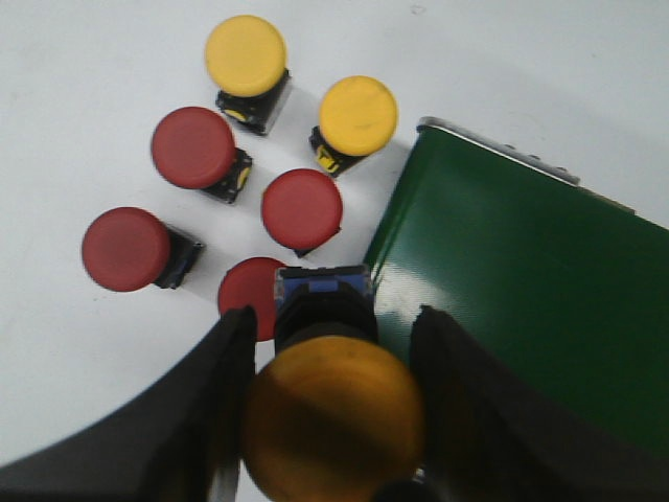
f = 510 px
> To wedge a folded napkin into the gap between the red button located at (127, 243) and the yellow button located at (245, 52), which side of the yellow button located at (245, 52) should it go against, from the camera's view: left or right?
left
> If I put my fingers on the left side of the yellow button located at (245, 52), from the camera's view, are they between the yellow button located at (245, 52) and the red button located at (127, 243)?
yes
